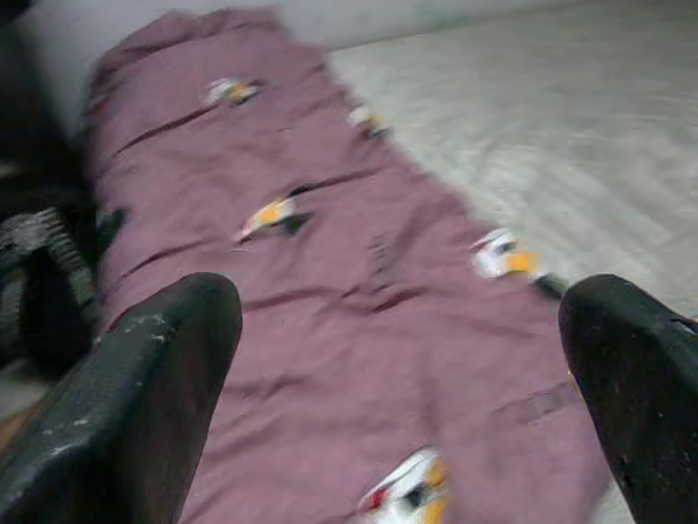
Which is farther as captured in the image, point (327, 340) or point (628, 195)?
point (628, 195)

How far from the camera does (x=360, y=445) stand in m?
0.412

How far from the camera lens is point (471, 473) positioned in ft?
1.086

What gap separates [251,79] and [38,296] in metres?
0.582

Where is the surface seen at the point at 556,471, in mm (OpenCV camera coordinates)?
(140, 142, 344)

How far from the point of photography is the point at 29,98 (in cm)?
102.1

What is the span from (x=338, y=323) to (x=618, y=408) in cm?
45.2

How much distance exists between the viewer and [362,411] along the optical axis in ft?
1.427

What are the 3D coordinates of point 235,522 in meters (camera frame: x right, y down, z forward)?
(-0.083, 0.191, 0.382)

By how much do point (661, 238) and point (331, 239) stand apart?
0.401 metres

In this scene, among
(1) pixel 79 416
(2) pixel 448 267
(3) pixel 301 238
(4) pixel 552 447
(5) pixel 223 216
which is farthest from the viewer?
(5) pixel 223 216

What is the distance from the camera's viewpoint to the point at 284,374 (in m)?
0.475

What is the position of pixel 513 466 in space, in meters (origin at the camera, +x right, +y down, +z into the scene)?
(0.111, 0.138, 0.345)

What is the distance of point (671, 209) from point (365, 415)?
1.655 feet

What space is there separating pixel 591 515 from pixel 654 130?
720 mm

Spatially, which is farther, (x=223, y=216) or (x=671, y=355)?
(x=223, y=216)

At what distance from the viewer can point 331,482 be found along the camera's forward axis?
1.287ft

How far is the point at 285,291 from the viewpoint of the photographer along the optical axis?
575mm

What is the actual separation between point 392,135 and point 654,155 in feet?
1.367

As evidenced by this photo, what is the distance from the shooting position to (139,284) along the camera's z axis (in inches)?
25.21

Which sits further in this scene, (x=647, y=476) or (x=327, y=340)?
(x=327, y=340)

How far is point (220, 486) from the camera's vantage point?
407mm

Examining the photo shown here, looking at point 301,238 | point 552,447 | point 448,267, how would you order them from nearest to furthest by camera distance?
point 552,447 < point 448,267 < point 301,238
